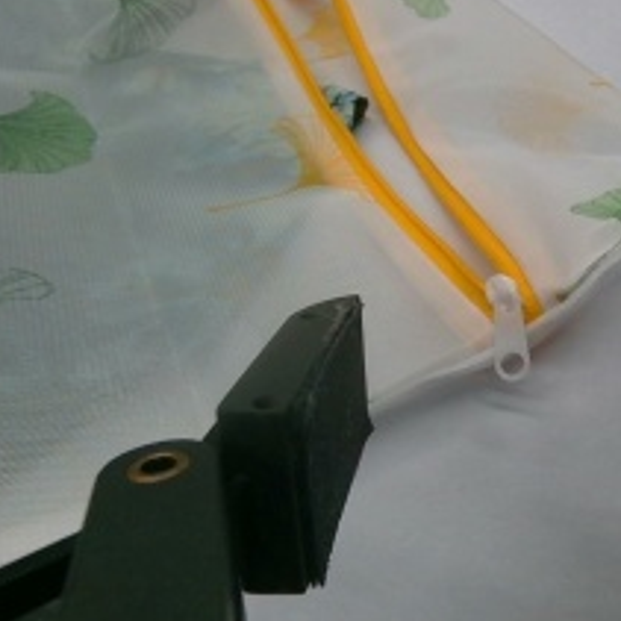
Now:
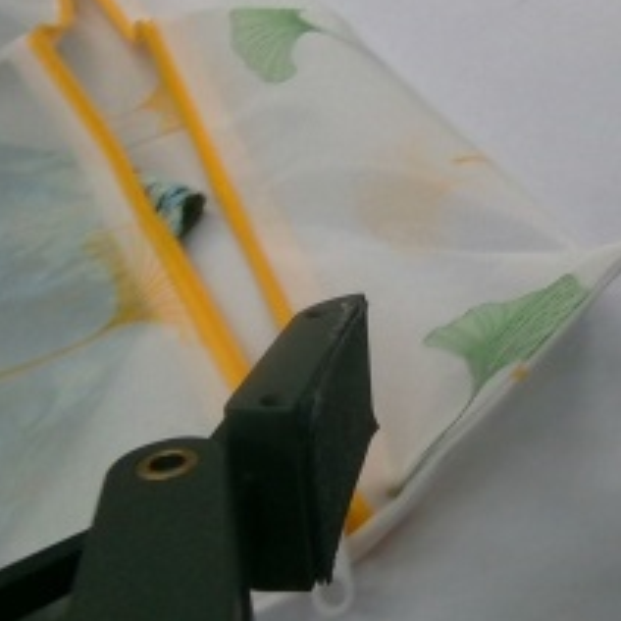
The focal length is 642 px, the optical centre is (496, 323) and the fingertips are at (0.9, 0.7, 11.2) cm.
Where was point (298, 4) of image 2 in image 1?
out of view
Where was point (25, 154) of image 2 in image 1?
[213, 60]
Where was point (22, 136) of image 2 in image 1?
[214, 45]
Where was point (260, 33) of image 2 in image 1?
out of view
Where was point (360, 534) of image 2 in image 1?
[534, 325]
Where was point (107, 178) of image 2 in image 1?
[290, 79]
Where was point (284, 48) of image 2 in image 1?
out of view
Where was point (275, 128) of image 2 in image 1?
[429, 53]
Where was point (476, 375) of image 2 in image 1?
out of view
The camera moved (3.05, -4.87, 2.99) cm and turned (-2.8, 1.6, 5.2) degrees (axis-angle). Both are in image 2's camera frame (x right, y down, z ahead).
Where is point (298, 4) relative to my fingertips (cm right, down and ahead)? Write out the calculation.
Same point in image 1: out of view, so can't triangulate
Depth ≈ 24.5 cm
Right of the camera = (x - centre x) * depth / focal length = (298 - 496) * 24.5 / 642 = -7.6 cm
Down from the camera = (y - centre y) * depth / focal length = (4 - 323) * 24.5 / 642 = -12.2 cm
From the fingertips = (right, down, depth) - fingertips = (-7.6, -12.2, 24.5) - (0.9, 0.7, 11.2) = (-8.5, -12.9, 13.3) cm
Would the fingertips close on that exact spot? no
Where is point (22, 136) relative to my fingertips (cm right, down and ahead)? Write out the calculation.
Same point in image 1: (214, 45)
Lens distortion: small
With the camera's turn undone = (214, 45) rotated by (2.8, -1.6, -5.2) degrees = (159, 32)
Disparity in x = 159 - 22 = 137 px
Pixels from centre = 159 - 496 = -337 px
Depth = (focal length * move right - pixels from centre * move ahead) / disparity = (642 * 3.05 - (-337) * 2.99) / 137 = (1958.1 - (-1007.63)) / 137 = 2965.73 / 137 = 21.6 cm
Right of the camera ≈ -16.1 cm
Down from the camera ≈ -6.4 cm
From the fingertips = (right, down, depth) - fingertips = (-16.1, -6.4, 21.6) - (0.9, 0.7, 11.2) = (-17.0, -7.1, 10.4) cm
Would the fingertips close on that exact spot? no
